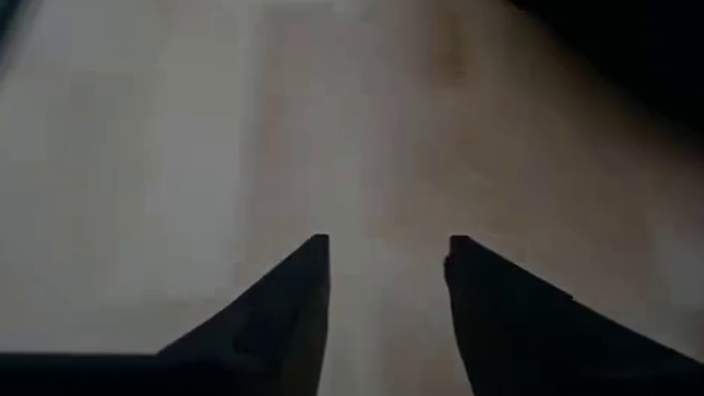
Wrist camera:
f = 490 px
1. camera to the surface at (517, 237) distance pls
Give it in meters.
0.155 meters
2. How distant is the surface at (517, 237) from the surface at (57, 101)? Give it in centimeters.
18.6 centimeters
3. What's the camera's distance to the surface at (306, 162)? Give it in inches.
6.8 inches
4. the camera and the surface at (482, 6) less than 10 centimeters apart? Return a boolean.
False
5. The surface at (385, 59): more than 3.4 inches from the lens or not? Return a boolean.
True
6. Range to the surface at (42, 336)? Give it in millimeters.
148 millimeters
